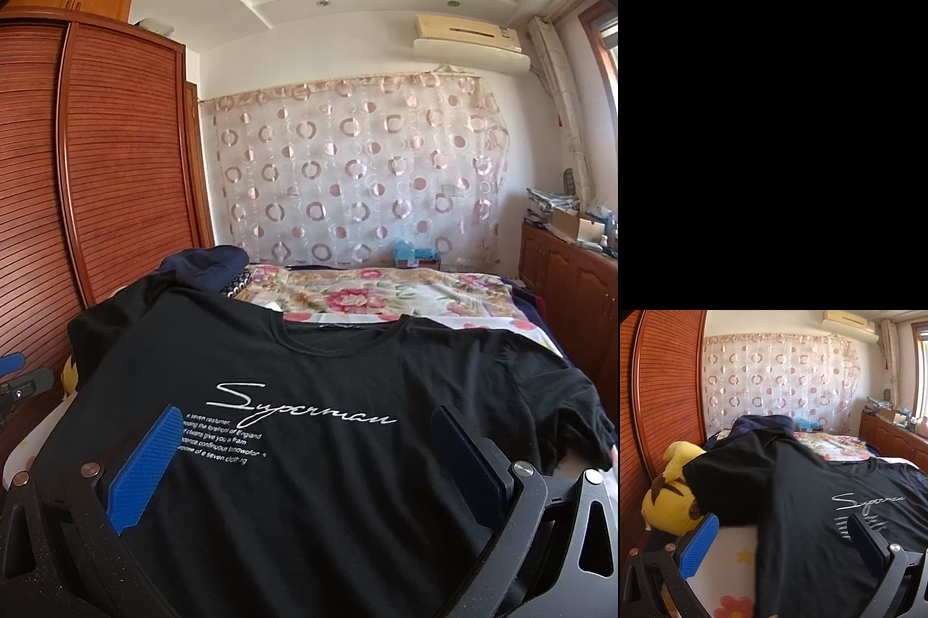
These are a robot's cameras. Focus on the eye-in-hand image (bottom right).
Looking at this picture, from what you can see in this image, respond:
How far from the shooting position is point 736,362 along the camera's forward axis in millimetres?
1647

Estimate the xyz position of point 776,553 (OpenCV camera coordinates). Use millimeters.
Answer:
(2, 100, 152)

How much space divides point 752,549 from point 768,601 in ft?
0.278

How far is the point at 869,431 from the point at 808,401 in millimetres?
944

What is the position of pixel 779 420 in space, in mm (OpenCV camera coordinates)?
(13, -121, 410)

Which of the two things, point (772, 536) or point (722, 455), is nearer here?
point (772, 536)

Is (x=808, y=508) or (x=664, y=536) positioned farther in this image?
(x=664, y=536)

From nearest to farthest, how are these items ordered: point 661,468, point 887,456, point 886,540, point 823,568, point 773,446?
1. point 823,568
2. point 886,540
3. point 773,446
4. point 661,468
5. point 887,456

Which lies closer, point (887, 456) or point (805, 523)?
point (805, 523)

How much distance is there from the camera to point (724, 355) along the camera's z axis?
1.586m

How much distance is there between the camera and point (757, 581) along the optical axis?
130 mm

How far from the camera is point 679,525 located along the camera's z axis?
36.7 centimetres

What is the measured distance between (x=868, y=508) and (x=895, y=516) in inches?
2.52

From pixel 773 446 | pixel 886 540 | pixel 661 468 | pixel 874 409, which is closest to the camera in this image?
pixel 886 540

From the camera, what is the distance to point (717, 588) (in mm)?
132

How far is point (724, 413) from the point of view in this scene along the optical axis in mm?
1980

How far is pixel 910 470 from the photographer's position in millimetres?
363

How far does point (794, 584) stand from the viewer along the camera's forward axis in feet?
0.446

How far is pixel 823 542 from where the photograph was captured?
0.628 ft

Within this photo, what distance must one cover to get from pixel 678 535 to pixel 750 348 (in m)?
2.086

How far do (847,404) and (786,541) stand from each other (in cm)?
222.3

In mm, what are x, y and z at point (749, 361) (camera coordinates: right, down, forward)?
(-336, -1336, 1647)

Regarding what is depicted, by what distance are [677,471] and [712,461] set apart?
283 mm
